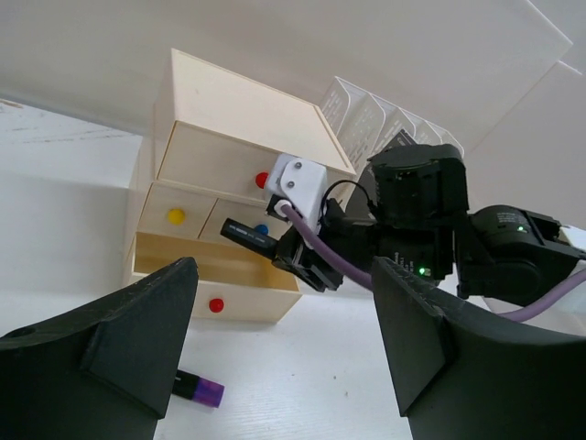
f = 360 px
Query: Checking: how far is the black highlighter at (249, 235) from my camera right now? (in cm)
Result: 37.4 centimetres.
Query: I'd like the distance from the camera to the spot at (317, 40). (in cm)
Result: 67.2 centimetres.
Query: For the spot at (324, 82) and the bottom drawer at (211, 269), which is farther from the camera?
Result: The spot at (324, 82).
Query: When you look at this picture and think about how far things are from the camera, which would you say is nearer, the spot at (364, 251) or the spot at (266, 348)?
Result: The spot at (364, 251).
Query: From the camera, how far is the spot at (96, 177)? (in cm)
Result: 55.6 centimetres.
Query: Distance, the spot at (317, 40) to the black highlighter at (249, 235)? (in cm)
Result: 47.4 centimetres.
